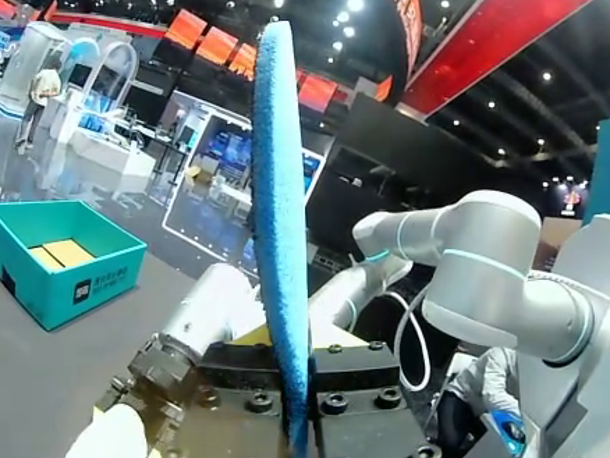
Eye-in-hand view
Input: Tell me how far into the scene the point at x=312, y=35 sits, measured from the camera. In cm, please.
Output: Looks like 551.0cm.
